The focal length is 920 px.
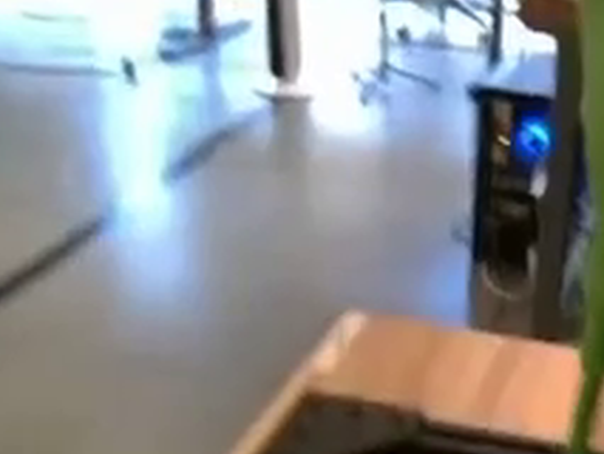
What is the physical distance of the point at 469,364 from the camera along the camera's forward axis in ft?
1.592

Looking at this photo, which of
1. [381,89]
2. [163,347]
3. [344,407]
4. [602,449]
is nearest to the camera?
[602,449]

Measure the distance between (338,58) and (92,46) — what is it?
39.71 inches

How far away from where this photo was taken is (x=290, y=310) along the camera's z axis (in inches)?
88.74

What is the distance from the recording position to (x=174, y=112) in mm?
3586

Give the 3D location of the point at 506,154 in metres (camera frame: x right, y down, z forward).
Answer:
(0.484, -0.176, 2.177)

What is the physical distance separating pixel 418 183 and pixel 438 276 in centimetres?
64.1

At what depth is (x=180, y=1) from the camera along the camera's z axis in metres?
4.552

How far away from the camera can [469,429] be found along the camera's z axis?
16.16 inches

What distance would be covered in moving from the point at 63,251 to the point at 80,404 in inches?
28.67

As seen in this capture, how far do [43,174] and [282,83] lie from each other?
1072 mm

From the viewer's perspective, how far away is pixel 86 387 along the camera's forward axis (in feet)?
6.553

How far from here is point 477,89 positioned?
87.57 inches

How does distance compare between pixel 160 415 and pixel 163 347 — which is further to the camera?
pixel 163 347

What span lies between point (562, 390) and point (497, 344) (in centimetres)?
5.7

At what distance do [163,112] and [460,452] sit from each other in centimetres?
327.2

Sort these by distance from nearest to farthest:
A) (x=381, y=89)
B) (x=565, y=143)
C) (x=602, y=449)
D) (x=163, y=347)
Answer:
(x=602, y=449) < (x=565, y=143) < (x=163, y=347) < (x=381, y=89)

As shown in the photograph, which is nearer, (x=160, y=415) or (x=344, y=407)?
(x=344, y=407)

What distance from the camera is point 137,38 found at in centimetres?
429.9

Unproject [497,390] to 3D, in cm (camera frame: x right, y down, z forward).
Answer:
(9.9, 8.3, 46.0)

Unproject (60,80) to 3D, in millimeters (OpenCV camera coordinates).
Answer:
(-865, -535, 3919)

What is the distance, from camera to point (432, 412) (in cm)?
44.3

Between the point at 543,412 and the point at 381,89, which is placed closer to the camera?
the point at 543,412
